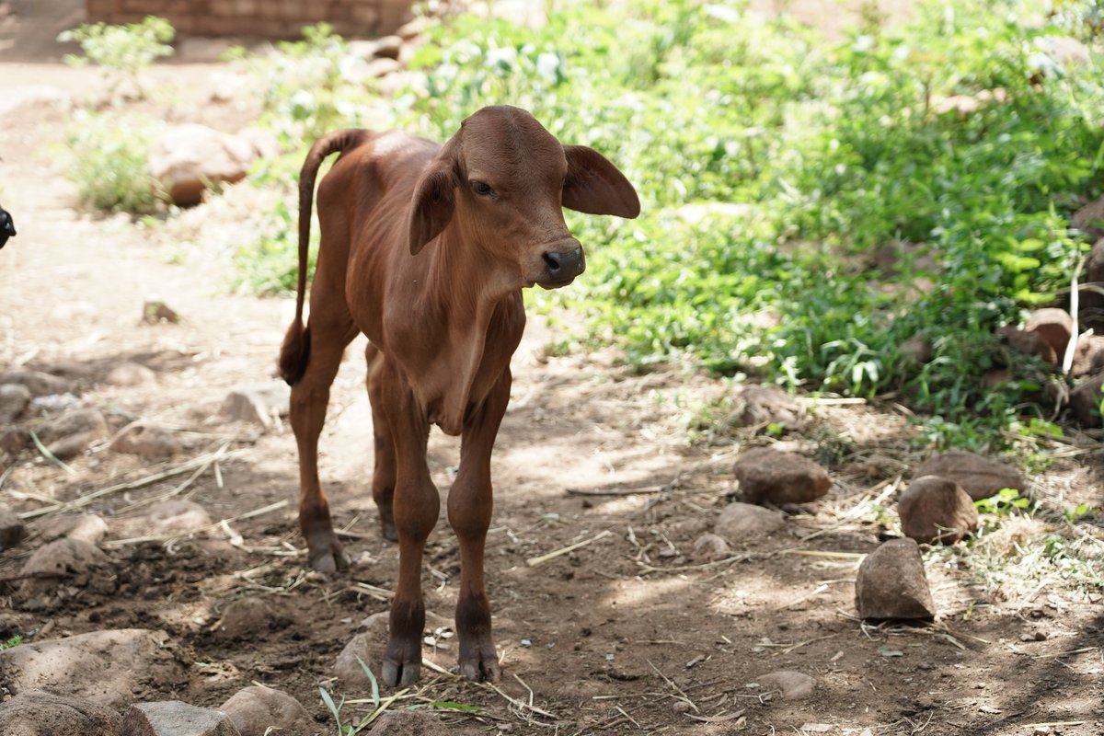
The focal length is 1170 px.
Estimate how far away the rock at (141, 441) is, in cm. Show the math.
Edges: (115, 435), (181, 449)
Actual span ≈ 31.4 cm
Span in the image = sqrt((181 - 115)^2 + (449 - 435)^2) = 67 px
Distance = focal length * actual span / span in the image = 1170 * 31.4 / 67 = 548.3 cm
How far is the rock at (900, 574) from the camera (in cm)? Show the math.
Edges: (895, 539), (895, 620)
Actual span ≈ 25.0 cm
Span in the image = 620 - 539 = 81 px
Distance = focal length * actual span / span in the image = 1170 * 25.0 / 81 = 361.1 cm
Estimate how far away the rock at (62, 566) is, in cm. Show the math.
Edges: (18, 593), (106, 554)
Actual span ≈ 33.5 cm
Span in the image = sqrt((106 - 18)^2 + (593 - 554)^2) = 96 px
Distance = focal length * actual span / span in the image = 1170 * 33.5 / 96 = 408.3 cm
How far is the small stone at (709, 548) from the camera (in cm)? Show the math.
Edges: (693, 547), (730, 547)
Actual span ≈ 13.4 cm
Span in the image = 730 - 693 = 37 px
Distance = focal length * actual span / span in the image = 1170 * 13.4 / 37 = 423.7 cm
